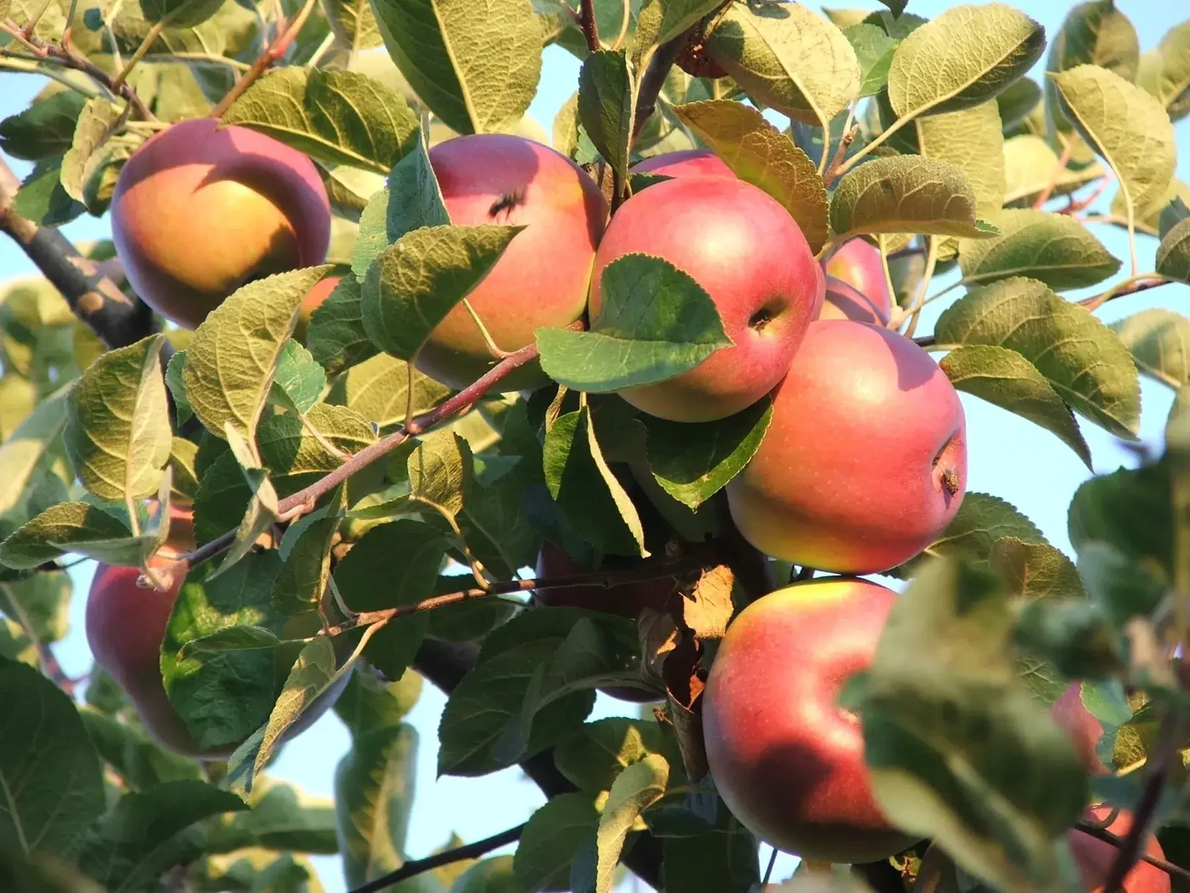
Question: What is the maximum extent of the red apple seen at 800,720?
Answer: 7.1 cm

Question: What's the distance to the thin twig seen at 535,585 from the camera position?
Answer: 57.9 cm

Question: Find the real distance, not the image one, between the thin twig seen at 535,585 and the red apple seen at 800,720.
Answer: 9.3 cm

